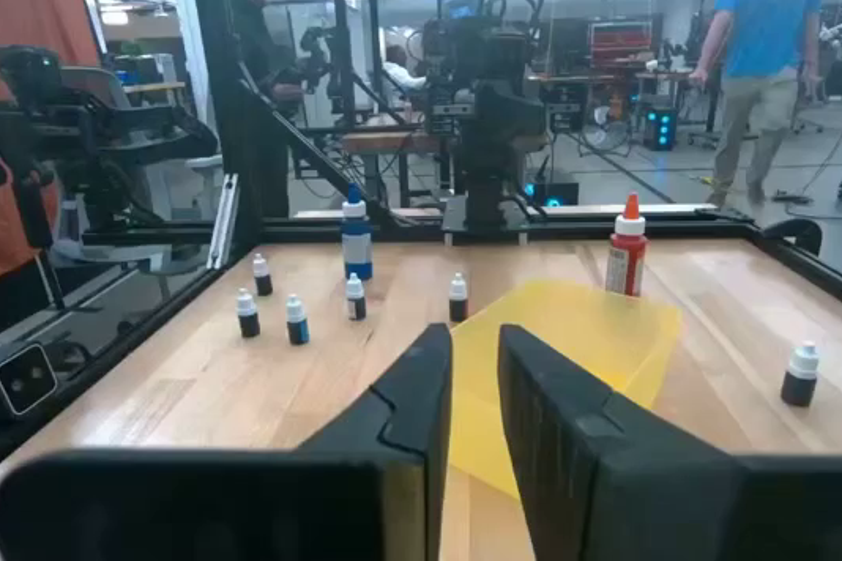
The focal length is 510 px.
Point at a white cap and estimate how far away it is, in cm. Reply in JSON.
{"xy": [458, 290], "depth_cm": 51.0}
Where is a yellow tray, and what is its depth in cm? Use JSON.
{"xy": [615, 331], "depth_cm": 40.3}
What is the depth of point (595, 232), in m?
0.75
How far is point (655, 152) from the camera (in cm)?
456.0
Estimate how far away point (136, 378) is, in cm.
44.6
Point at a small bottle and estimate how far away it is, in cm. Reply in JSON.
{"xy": [800, 374], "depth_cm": 36.2}
